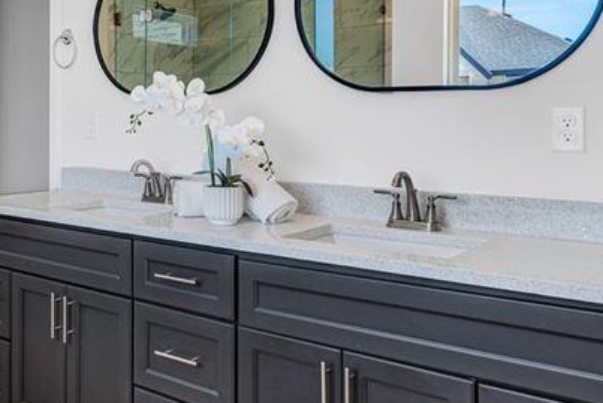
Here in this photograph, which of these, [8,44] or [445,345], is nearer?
[445,345]

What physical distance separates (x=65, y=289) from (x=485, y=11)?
65.5 inches

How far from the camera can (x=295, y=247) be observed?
1.90m

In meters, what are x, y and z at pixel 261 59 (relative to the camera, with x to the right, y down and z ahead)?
(-0.16, -0.54, 2.59)

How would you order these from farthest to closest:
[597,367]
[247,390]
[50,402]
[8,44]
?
1. [8,44]
2. [50,402]
3. [247,390]
4. [597,367]

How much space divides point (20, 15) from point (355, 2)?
2480mm

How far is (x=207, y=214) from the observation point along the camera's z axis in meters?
2.33

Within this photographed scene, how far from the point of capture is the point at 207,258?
207 cm

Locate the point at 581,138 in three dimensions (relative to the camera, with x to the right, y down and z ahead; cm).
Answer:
(74, -18, 207)

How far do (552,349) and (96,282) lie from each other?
139 centimetres

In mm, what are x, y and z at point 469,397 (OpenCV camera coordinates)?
(355, 430, 1710)

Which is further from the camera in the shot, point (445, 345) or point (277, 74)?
point (277, 74)

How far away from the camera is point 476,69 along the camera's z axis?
2192 mm

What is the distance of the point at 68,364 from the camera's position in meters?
2.43

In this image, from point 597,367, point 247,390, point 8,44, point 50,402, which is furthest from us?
point 8,44

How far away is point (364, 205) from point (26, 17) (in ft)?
8.77

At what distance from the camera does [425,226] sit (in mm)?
2248

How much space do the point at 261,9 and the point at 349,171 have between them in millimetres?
698

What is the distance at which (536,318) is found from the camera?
163 centimetres

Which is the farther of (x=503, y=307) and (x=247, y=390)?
(x=247, y=390)

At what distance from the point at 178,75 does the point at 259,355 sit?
1326 mm

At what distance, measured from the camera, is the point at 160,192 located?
9.10 feet

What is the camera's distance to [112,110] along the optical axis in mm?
2976
